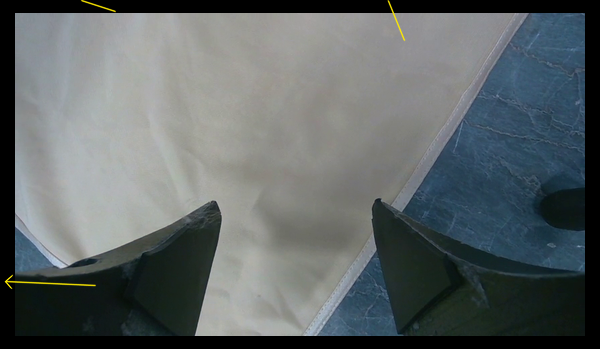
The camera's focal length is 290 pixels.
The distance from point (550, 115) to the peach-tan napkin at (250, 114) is 16.6cm.
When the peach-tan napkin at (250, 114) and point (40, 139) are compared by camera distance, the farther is point (40, 139).
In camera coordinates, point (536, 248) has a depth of 15.1cm.
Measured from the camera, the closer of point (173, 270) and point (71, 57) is point (173, 270).
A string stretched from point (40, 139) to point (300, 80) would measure 21.2cm.
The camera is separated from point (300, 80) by 17.9cm.
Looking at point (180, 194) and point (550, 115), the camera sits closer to point (550, 115).
